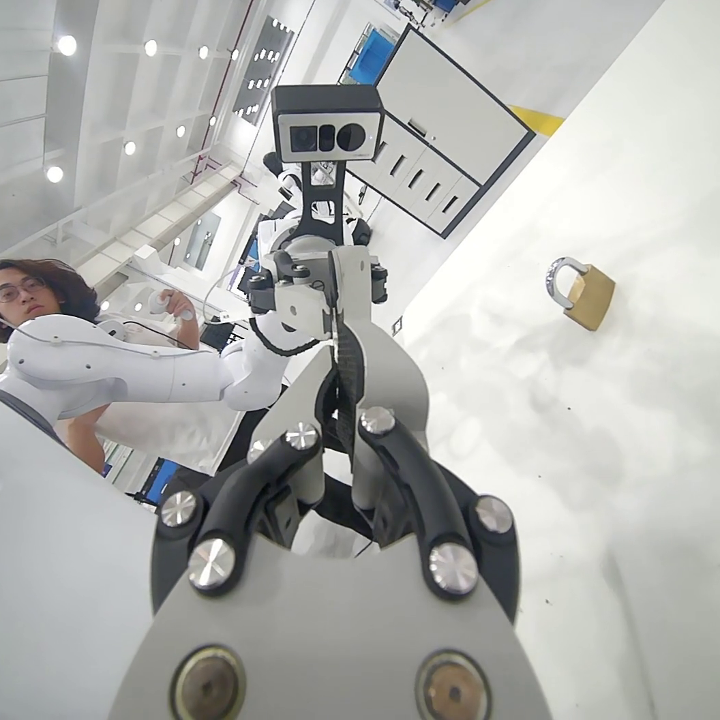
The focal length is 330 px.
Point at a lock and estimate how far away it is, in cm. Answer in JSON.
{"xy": [583, 294], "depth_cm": 25.2}
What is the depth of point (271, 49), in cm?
502.2
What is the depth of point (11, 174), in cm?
300.9
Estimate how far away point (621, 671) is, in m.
0.147
